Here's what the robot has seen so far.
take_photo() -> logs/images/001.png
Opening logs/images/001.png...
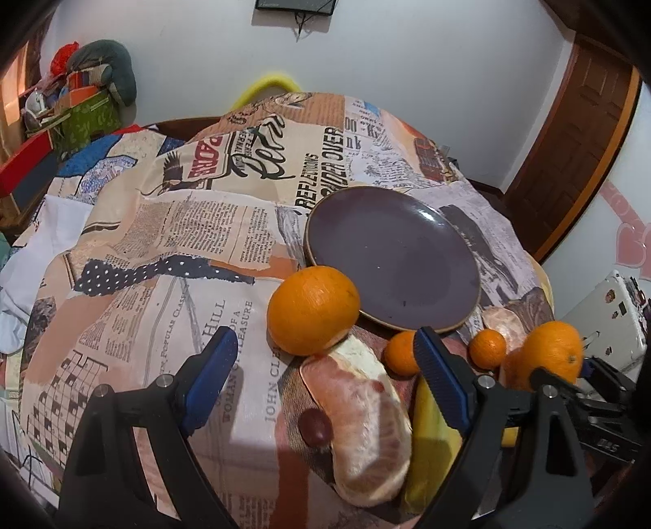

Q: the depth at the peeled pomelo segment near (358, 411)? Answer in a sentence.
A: I'd estimate 132mm.
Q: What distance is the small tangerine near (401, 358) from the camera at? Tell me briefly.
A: 159mm, roughly.
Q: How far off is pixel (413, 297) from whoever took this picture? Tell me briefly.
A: About 224mm.
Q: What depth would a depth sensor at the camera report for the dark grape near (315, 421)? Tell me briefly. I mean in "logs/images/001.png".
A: Approximately 125mm.
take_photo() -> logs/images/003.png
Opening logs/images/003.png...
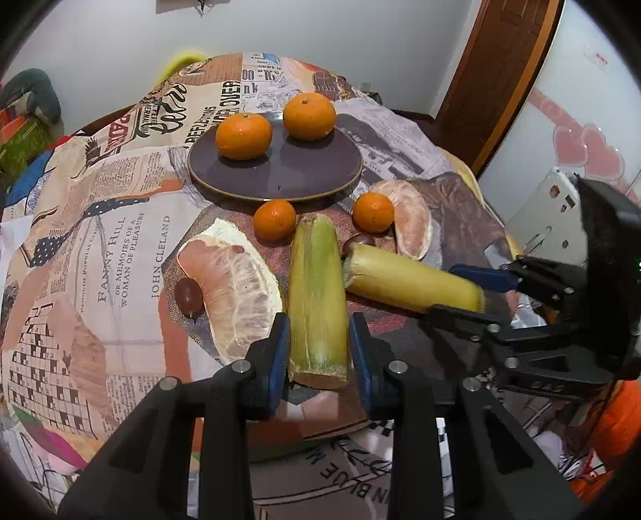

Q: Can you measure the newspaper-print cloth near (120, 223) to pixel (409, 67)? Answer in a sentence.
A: My estimate is 2217mm.
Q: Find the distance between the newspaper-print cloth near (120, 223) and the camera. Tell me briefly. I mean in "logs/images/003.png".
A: Estimated at 164mm.
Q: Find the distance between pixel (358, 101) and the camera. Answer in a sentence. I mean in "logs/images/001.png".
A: It's roughly 608mm from the lens.
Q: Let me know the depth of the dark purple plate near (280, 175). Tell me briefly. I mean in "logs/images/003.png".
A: 245mm from the camera.
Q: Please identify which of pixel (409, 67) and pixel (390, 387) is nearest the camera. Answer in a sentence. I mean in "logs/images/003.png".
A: The nearer one is pixel (390, 387).
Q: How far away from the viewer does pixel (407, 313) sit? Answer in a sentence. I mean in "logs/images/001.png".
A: That's 208mm.
